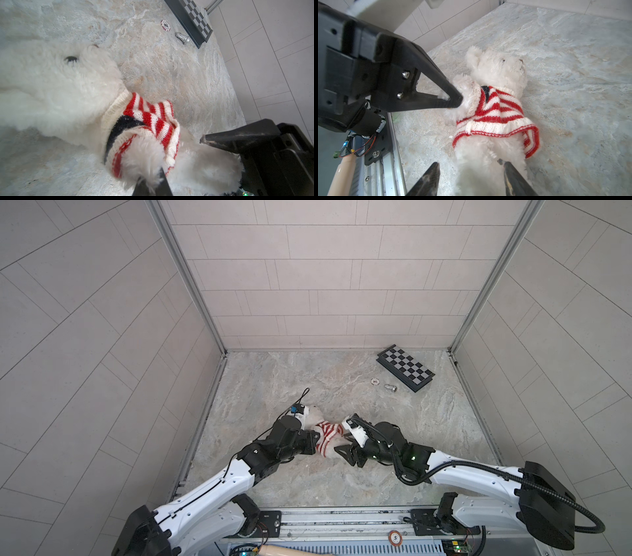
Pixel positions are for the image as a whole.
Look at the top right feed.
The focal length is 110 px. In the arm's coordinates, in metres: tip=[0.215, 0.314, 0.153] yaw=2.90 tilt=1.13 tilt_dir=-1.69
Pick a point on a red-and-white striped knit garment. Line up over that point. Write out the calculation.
Red-and-white striped knit garment: at (496, 108)
Going straight down, the gripper lands at: (471, 171)
Offset right in the image ≈ 0.032 m
Offset up in the image ≈ 0.061 m
Image right, in the arm's axes = (cos(yaw), sin(yaw)) = (cos(2.90), sin(2.90)) = (-0.971, 0.239)
Image up, in the arm's axes = (-sin(yaw), cos(yaw)) = (-0.239, -0.971)
Move = offset right × image right + offset up × image up = 0.032 × (-0.971, 0.239) + 0.061 × (-0.239, -0.971) = (-0.046, -0.052) m
Goal = tip + move = (0.215, 0.314) + (-0.046, -0.052) = (0.169, 0.262) m
Length of the move = √((-0.046)² + (-0.052)²) = 0.069 m
Lined up before moving (within 0.02 m)? 0.069 ≥ 0.02, so no
